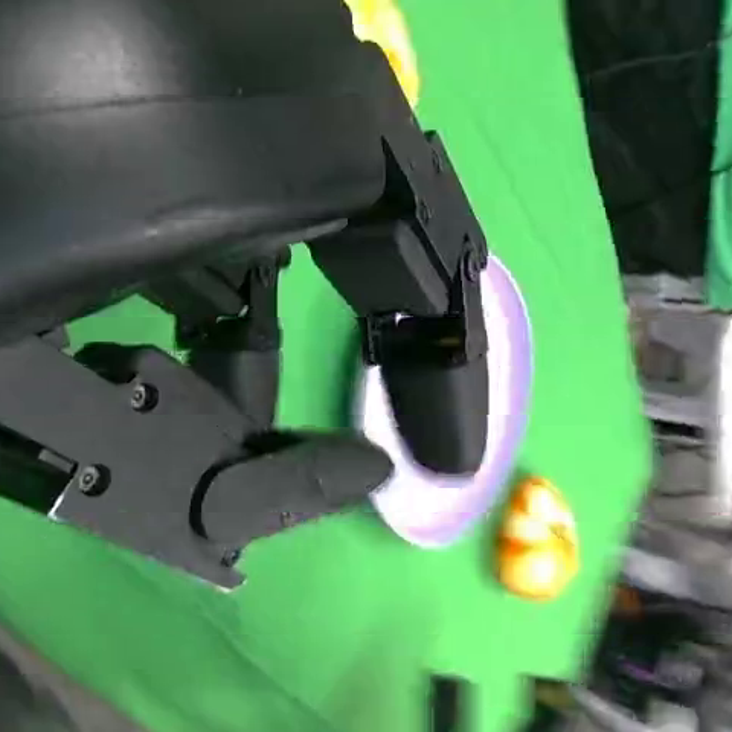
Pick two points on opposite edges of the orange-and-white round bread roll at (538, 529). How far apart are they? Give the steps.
True size ≈ 10.2 cm
Opposite edges: (538, 479), (538, 598)
Size in pixels = 598 − 479 = 119 px
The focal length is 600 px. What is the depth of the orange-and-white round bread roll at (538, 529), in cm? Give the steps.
Depth = focal length × true size / size in pixels = 600 × 10.2 / 119 = 51.4 cm
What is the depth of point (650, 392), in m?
1.444
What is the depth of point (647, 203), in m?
0.961
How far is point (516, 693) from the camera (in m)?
0.587
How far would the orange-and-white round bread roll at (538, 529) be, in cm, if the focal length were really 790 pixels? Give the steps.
Depth = focal length × true size / size in pixels = 790 × 10.2 / 119 = 67.7 cm
